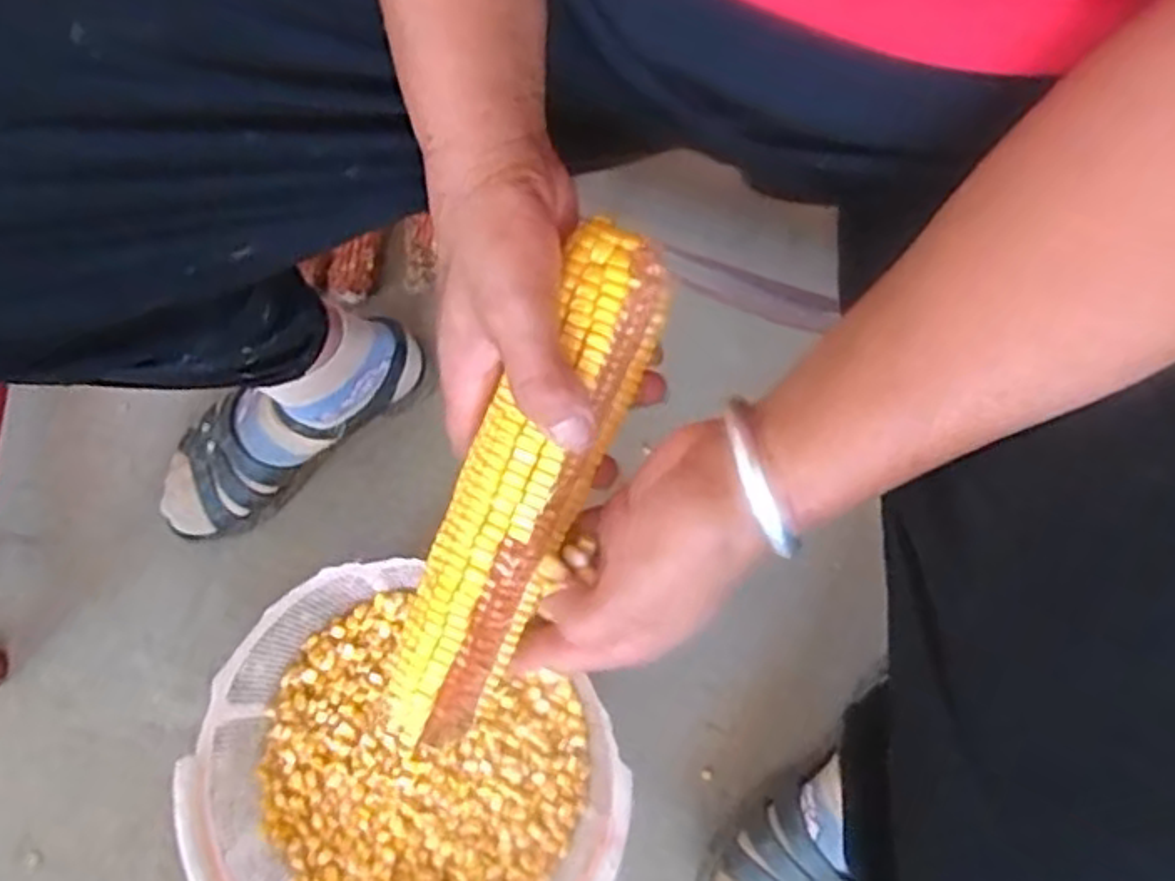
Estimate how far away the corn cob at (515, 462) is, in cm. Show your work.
Edges: (642, 237), (401, 744)
Actual span ≈ 22.4 cm
Span in the image = √((642 - 401)² + (744 - 237)²) = 561 px
Focal length ≈ 930 px
Distance from the camera = focal length · actual span / span in the image = 930 · 22.4 / 561 = 37.1 cm
